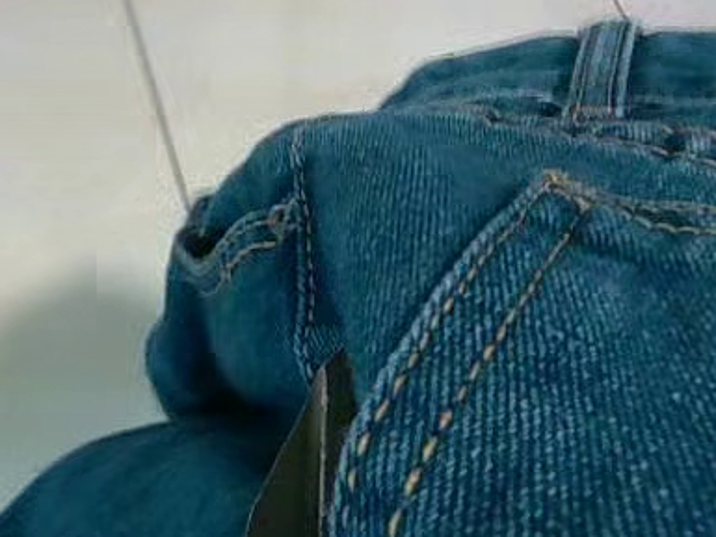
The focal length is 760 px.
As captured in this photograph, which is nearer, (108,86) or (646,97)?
(646,97)

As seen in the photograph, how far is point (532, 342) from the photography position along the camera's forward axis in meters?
0.078

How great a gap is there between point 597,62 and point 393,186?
5.9 centimetres

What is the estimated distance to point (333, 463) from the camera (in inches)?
2.92

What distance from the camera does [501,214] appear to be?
3.65 inches

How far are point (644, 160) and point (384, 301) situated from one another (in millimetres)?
49

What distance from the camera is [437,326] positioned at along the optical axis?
0.260 ft

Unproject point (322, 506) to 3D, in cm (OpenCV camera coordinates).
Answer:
(-0.3, 2.2, 7.1)

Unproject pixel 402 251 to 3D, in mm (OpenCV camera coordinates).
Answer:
(5, -2, 93)

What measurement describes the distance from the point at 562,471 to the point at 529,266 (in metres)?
0.024

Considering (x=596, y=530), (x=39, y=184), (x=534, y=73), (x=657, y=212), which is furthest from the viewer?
(x=39, y=184)

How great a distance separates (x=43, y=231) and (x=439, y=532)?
2.478ft

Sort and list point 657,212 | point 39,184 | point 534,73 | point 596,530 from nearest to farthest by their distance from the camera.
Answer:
1. point 596,530
2. point 657,212
3. point 534,73
4. point 39,184

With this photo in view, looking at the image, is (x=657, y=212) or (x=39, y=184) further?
(x=39, y=184)

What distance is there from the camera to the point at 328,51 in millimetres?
827

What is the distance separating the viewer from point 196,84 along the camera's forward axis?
80.2 cm

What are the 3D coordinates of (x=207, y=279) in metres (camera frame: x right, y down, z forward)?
(-0.030, 0.002, 0.153)

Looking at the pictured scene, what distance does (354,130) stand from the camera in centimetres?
12.0

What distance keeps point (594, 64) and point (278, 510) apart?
10.3 cm

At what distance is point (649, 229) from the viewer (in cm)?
9.3

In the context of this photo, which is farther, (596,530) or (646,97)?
(646,97)

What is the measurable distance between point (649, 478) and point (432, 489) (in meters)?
0.020

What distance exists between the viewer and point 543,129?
0.124 m
